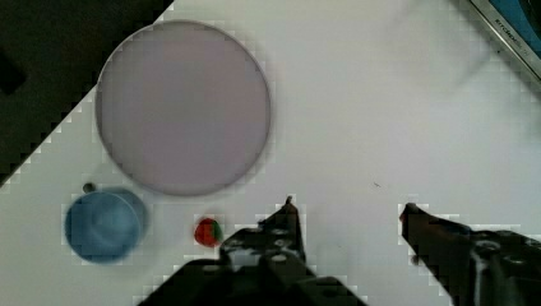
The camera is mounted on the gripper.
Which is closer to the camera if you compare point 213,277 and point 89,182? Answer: Point 213,277
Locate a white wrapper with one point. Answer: No white wrapper visible
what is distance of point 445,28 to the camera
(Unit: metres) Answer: About 0.583 m
